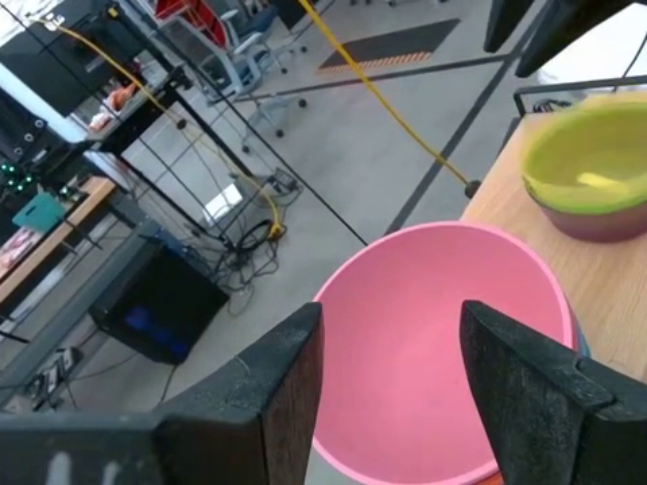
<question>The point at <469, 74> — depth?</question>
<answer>The camera is 8.6 feet from the point at <469, 74>.</answer>
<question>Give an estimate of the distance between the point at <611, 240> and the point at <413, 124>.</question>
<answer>Roughly 7.9 feet in a straight line.</answer>
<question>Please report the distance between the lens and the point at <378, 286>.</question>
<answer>The depth is 0.9 feet.</answer>
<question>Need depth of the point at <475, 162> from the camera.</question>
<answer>About 6.7 feet.</answer>
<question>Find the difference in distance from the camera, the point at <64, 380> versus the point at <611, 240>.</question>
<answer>6.9 feet farther.</answer>
